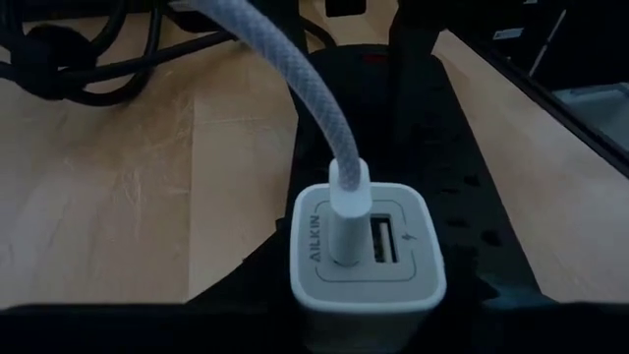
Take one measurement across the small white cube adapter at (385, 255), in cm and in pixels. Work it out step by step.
Physical span: about 3.4 cm
Opposite edges: (289, 258), (442, 254)
Apparent span = sqrt((442 - 289)^2 + (258 - 254)^2) = 153 px
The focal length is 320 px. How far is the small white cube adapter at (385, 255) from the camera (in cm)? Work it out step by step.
Depth = focal length * physical span / apparent span = 320 * 3.4 / 153 = 7.1 cm
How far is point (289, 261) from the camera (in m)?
0.073
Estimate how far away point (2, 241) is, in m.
0.167
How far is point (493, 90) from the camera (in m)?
0.277
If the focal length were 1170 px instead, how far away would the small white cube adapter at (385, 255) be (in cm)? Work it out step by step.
Depth = focal length * physical span / apparent span = 1170 * 3.4 / 153 = 26.0 cm
